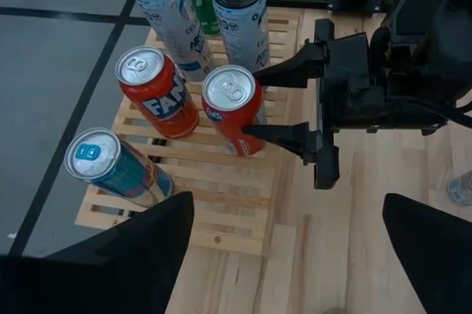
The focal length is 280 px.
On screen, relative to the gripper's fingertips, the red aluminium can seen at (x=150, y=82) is higher.
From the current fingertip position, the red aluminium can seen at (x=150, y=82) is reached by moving 137 mm left, 31 mm up and 211 mm forward.
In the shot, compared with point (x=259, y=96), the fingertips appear lower.
